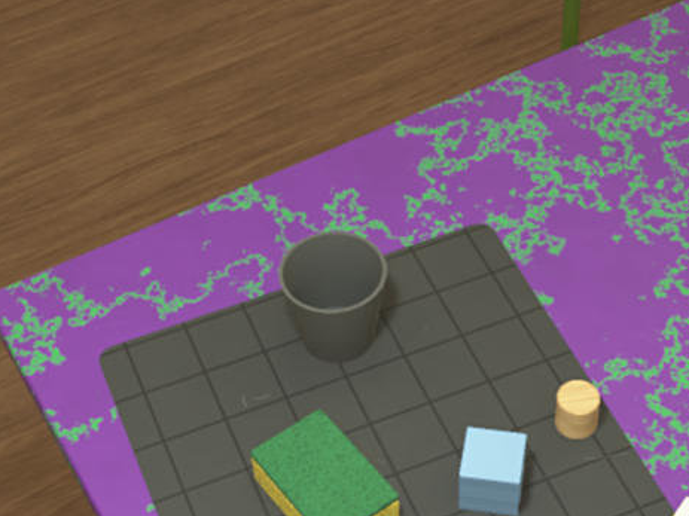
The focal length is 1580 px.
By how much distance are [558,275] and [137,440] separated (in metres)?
0.373

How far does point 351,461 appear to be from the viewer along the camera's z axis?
3.815 feet

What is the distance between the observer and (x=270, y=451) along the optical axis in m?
1.173

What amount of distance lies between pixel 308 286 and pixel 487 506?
0.784ft

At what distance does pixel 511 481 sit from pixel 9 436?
1.295 meters

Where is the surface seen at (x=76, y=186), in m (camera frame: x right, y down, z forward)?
(-0.438, -0.117, 2.605)

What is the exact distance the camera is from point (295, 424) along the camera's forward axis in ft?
3.897

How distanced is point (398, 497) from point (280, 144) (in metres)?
1.552

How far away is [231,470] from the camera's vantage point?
1206 millimetres

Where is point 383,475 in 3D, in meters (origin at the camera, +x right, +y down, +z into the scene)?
(0.029, 0.164, 1.196)

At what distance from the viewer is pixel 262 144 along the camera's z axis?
2.648m

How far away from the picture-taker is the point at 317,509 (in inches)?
44.77

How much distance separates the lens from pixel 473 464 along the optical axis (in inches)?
45.09

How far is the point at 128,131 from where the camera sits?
2686mm
